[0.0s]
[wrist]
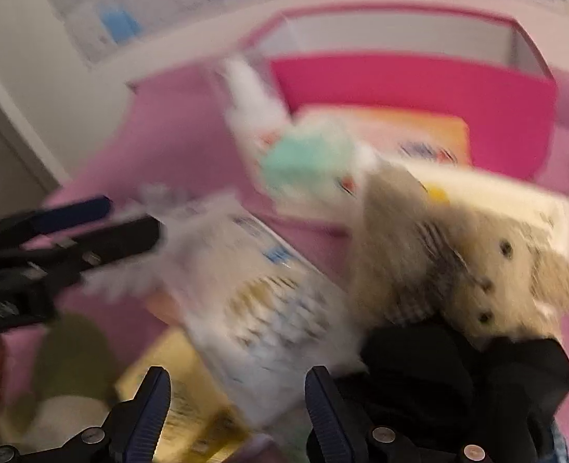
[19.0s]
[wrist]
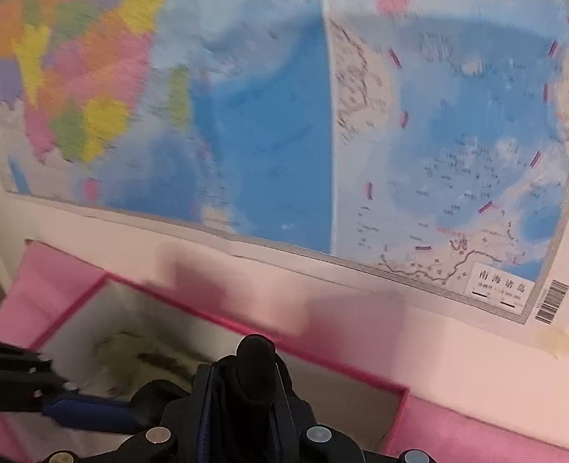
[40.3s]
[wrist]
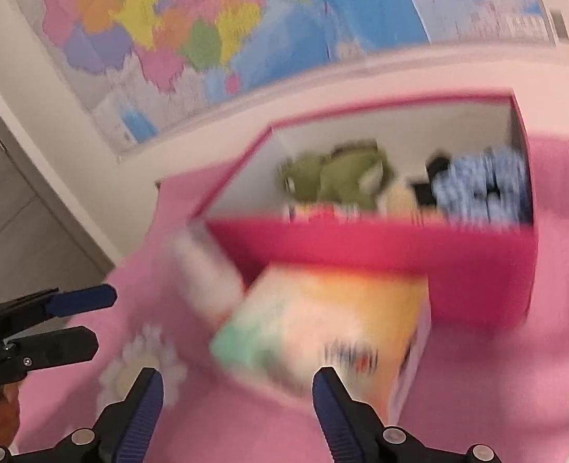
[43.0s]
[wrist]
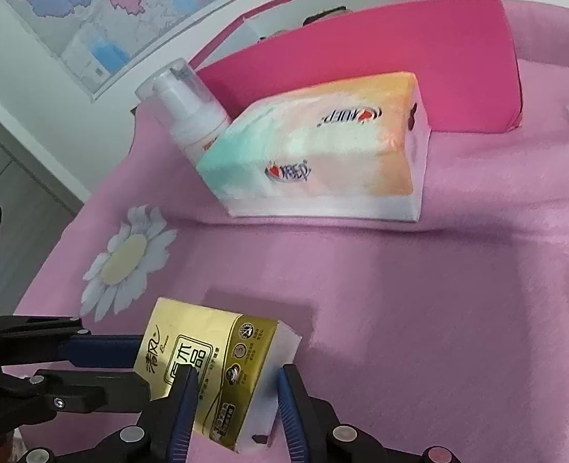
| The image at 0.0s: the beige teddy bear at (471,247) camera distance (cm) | 11.3 |
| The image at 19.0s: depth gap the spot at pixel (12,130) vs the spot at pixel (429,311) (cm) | 19.3 |
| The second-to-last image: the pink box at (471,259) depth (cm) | 14.8 |
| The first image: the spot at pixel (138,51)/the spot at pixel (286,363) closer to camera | spot at pixel (286,363) |
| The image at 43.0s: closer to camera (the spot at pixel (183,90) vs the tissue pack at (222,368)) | tissue pack at (222,368) |
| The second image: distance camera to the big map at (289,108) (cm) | 17.0 |
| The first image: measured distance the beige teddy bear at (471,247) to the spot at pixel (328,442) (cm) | 9.0 |
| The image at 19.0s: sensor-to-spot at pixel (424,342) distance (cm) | 19.3 |
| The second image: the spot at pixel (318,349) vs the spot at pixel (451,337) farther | spot at pixel (318,349) |
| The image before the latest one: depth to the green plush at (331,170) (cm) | 31.4 |
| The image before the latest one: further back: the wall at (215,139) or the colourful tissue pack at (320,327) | wall |
